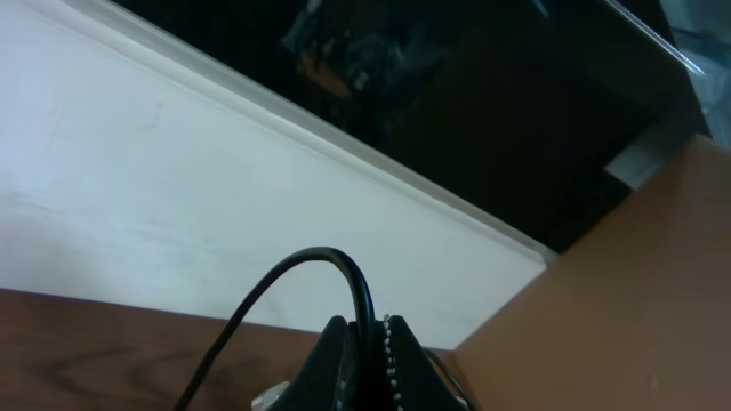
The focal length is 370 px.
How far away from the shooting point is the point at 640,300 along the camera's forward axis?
2.452 feet

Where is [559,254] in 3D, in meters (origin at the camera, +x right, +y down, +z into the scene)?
(0.463, 0.117, 0.896)

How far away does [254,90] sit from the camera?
1.440ft

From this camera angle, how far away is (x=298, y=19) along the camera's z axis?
0.467m

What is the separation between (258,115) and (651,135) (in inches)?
34.05

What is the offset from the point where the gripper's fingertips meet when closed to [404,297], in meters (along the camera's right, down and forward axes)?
(0.078, 0.158, 0.683)

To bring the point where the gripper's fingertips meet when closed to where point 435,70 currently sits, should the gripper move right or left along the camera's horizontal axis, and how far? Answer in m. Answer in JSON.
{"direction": "right", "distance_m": 0.104}

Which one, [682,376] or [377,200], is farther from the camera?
[682,376]

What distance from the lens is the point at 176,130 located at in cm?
40.8

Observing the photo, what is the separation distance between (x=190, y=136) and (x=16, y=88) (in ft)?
0.487

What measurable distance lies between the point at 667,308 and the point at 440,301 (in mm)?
437

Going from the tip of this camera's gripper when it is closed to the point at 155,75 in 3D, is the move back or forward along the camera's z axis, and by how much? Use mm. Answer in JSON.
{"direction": "forward", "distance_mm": 275}

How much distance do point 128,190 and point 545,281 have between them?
0.877m

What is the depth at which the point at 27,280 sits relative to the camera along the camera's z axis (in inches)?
18.22

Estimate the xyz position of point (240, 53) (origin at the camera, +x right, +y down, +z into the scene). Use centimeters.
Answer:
(-15.8, -19.0, 45.8)

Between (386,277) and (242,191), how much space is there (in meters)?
0.342

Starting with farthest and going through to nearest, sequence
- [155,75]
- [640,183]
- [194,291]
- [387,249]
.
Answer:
[640,183] > [387,249] > [194,291] > [155,75]

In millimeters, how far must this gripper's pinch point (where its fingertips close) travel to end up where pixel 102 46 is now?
391

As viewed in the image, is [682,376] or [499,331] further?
[499,331]

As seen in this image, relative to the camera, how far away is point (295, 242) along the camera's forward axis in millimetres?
575

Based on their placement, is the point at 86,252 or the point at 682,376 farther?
the point at 682,376

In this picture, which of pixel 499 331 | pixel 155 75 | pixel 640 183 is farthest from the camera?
pixel 499 331

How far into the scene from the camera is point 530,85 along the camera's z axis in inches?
25.22

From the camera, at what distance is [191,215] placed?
48.1cm

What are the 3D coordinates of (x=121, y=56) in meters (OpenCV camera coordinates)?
(-0.235, -0.142, 0.350)

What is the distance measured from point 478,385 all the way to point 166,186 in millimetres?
876

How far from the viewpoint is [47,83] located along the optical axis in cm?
34.2
